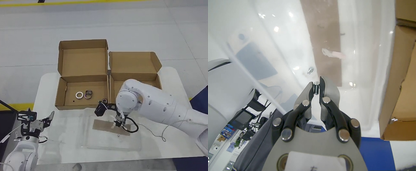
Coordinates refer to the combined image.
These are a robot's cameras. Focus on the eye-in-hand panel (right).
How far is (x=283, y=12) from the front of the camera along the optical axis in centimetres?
12.5

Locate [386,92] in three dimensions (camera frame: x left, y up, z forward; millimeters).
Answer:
(-166, -31, 176)

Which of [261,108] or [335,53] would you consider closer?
[335,53]

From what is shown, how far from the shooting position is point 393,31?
0.117 metres

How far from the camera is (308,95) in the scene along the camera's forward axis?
97mm

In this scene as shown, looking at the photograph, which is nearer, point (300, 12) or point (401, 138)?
point (300, 12)

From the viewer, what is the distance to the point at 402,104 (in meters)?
0.204

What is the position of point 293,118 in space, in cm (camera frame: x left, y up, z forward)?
(2.3, -3.6, 6.8)

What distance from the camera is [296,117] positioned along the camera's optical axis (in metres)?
0.070

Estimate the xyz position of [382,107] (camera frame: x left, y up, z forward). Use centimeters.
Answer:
(-18.3, -7.8, 20.7)

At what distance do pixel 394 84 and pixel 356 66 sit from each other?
0.241 feet

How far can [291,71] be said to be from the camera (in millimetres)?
206

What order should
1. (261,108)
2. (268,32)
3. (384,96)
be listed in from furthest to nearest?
(261,108)
(384,96)
(268,32)

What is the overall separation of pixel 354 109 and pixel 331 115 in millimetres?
245

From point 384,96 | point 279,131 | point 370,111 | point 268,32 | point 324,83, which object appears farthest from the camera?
point 370,111

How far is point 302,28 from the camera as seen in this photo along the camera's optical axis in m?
0.136

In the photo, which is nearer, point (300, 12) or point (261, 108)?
point (300, 12)

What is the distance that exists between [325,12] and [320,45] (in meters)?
0.050

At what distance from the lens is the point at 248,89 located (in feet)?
1.132

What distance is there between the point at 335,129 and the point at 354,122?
2.1 cm

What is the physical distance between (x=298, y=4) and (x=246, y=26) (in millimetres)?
121

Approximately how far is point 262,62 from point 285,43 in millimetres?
96

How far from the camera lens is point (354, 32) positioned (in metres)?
0.127
